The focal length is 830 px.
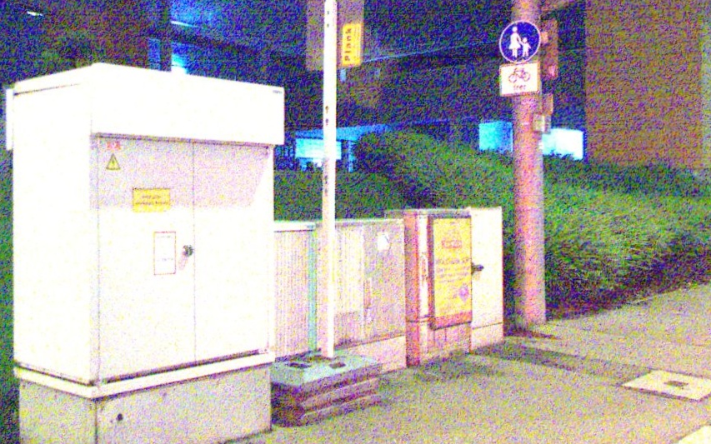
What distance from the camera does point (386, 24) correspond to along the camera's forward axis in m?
51.1

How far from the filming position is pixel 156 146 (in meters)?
4.03

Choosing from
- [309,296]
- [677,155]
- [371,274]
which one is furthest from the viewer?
[677,155]

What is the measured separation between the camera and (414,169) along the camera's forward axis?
1403cm

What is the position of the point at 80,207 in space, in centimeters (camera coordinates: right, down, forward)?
(-130, -6, 376)

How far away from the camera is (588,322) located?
353 inches

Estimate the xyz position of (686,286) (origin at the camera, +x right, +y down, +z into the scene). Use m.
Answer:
(4.39, 0.83, 12.51)

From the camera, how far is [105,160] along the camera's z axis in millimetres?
3785

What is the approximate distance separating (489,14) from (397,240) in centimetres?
4545

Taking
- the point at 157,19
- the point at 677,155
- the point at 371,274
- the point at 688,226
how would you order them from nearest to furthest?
the point at 371,274, the point at 688,226, the point at 677,155, the point at 157,19

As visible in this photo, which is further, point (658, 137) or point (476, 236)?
point (658, 137)

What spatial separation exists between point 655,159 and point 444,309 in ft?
71.3

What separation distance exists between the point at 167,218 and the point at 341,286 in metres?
2.05

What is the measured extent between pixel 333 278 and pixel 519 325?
319 cm

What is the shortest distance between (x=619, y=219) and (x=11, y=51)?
47.7 meters

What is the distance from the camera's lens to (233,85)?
434 cm

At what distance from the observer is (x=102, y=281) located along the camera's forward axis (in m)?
3.75

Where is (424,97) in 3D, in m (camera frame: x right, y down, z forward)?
(3.69, -6.74, 48.12)

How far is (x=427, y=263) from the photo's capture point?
22.4 feet

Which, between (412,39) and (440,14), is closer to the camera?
(440,14)

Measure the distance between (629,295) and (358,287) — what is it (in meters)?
6.06

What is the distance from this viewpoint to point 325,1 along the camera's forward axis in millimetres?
5339

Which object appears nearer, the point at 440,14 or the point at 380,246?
the point at 380,246
